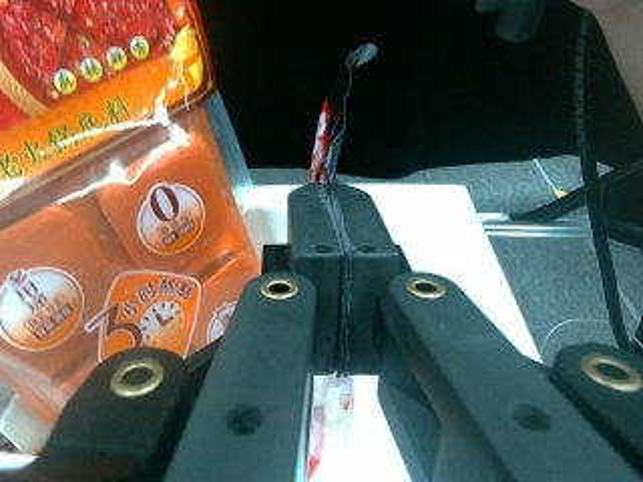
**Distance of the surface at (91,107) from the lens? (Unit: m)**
0.175

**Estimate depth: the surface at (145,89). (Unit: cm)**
18.8

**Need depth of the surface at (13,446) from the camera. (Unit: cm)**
20.3

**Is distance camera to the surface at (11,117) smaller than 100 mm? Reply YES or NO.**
NO

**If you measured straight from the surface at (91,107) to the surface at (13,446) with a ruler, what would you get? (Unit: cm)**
16.8

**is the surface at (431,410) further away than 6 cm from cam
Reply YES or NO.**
YES

